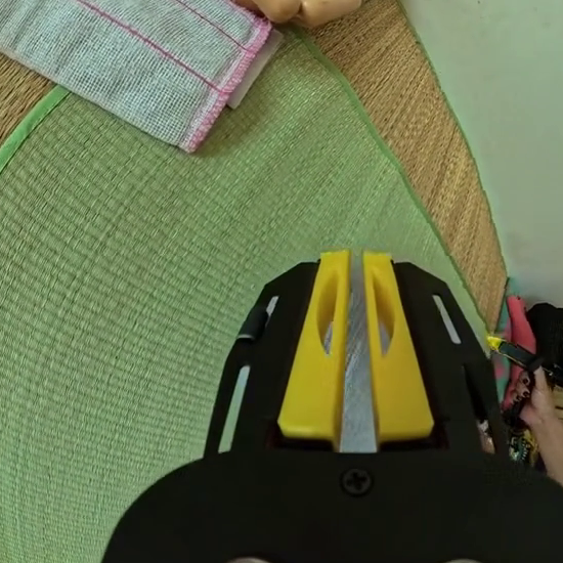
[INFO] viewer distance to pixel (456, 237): 401mm.
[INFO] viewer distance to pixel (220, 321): 193mm.
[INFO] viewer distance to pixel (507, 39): 211mm.
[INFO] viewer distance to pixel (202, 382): 189mm.
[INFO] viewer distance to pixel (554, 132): 273mm.
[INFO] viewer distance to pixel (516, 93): 269mm.
